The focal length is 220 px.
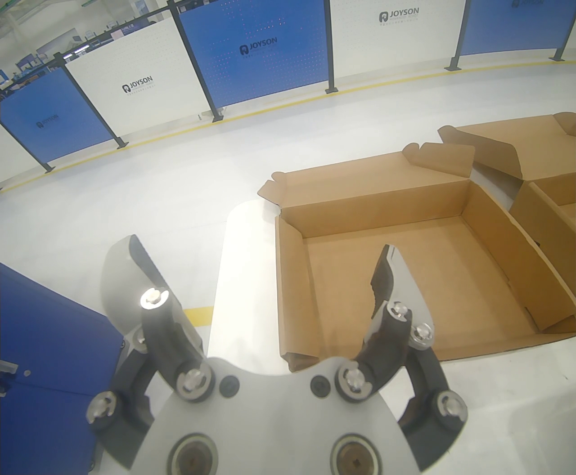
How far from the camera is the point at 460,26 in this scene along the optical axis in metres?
2.08

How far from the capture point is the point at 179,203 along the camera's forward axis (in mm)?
1875

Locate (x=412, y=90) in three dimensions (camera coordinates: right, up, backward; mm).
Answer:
(1457, 1611, -2259)

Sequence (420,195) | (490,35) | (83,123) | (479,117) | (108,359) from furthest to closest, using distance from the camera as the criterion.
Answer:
(83,123)
(490,35)
(479,117)
(108,359)
(420,195)

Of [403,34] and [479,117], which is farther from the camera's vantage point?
[403,34]

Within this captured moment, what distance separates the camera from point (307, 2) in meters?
1.98

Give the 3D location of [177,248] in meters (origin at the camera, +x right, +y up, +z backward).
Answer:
(-0.734, -0.079, -1.533)

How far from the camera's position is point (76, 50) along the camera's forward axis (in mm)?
2226

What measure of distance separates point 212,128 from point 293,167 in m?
1.60

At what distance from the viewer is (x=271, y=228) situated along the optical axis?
17.70 inches

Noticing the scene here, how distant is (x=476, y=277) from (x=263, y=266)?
0.33m

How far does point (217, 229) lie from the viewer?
1.56 m

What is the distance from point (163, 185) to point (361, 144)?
1910 mm

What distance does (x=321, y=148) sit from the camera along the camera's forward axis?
190.8 centimetres

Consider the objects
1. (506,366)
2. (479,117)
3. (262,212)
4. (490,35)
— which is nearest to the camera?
(506,366)

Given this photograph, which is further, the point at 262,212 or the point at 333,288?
the point at 262,212

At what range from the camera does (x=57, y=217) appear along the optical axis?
2.25 metres

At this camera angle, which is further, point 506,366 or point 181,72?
point 181,72

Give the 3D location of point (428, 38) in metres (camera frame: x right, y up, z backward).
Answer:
(1.670, 2.228, -2.207)

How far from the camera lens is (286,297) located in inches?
10.57

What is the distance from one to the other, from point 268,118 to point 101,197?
2.10 metres

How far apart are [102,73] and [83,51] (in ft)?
0.98

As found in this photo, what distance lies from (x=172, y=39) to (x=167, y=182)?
1588 millimetres
